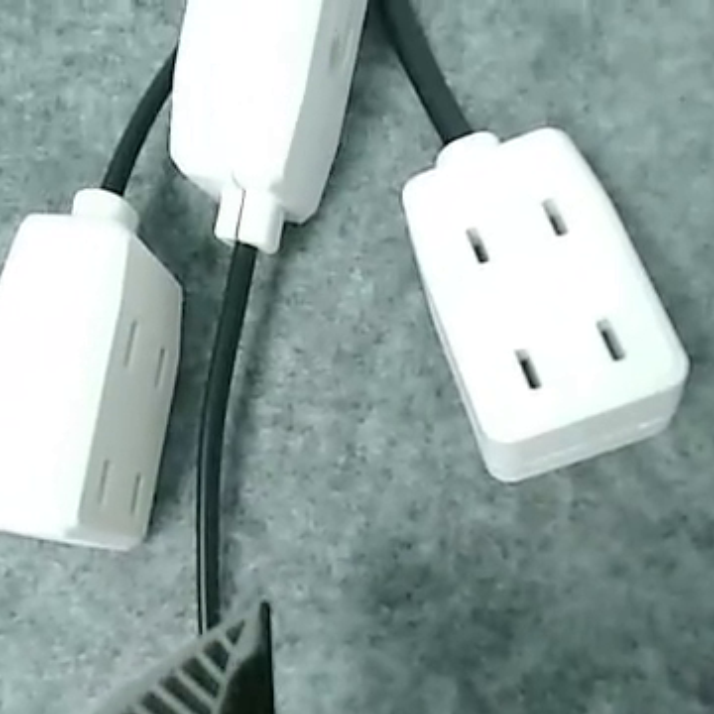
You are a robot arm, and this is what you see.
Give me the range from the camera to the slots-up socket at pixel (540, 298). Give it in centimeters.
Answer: 12.8
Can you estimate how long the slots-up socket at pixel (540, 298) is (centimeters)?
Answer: 5.6
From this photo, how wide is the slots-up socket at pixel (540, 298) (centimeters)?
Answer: 3.0
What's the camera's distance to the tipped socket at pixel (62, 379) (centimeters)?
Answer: 13.2
